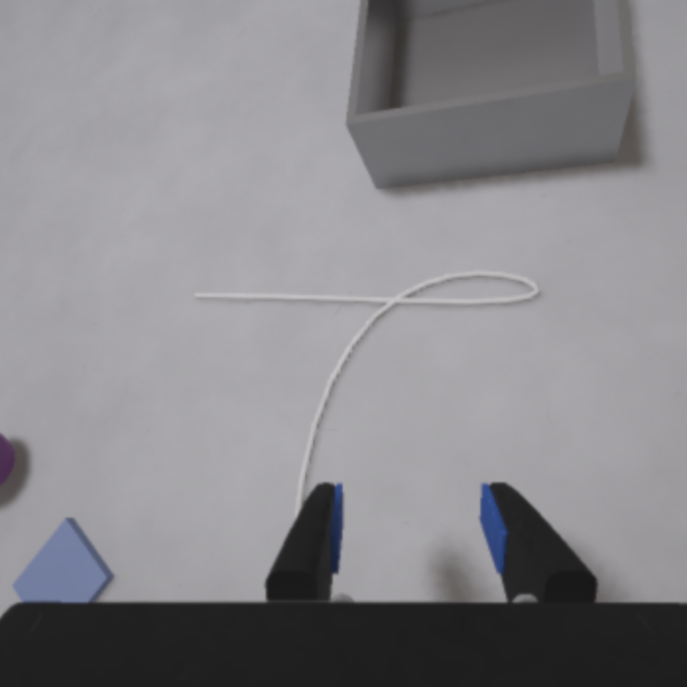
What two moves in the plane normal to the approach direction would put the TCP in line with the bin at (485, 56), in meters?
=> Right: 0.055 m, up: 0.171 m
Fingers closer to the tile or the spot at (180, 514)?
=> The spot at (180, 514)
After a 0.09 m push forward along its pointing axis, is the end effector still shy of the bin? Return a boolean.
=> True
